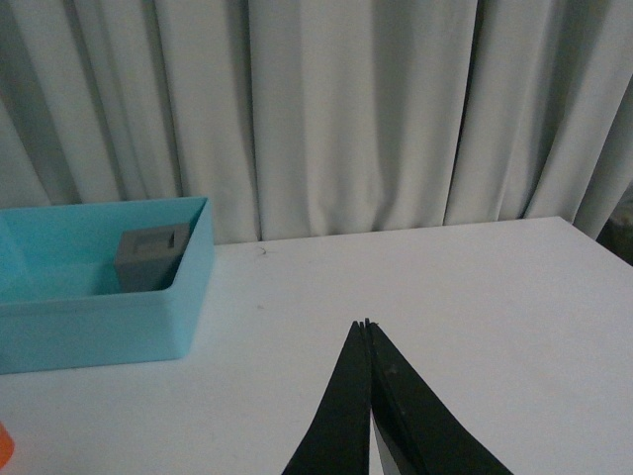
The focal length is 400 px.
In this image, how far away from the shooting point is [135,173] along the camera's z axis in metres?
0.584

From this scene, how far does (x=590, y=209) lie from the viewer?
70.4 cm

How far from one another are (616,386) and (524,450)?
0.143 meters

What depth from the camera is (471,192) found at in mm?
665

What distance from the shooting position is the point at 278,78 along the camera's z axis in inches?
20.57

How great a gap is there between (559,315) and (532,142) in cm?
29.7

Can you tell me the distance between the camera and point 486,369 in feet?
1.419

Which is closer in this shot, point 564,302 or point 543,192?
point 564,302

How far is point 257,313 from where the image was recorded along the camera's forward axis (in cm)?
52.2

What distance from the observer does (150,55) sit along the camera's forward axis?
505mm

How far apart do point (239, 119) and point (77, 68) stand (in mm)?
214

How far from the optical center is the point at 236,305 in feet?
1.760

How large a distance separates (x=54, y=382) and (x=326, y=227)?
44.0 cm

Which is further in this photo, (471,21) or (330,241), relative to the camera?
(330,241)

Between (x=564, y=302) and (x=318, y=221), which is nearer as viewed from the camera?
(x=564, y=302)

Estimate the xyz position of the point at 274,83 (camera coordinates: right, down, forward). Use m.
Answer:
(-0.057, -0.212, 0.526)

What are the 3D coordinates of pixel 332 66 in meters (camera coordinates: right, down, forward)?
(0.022, -0.240, 0.537)
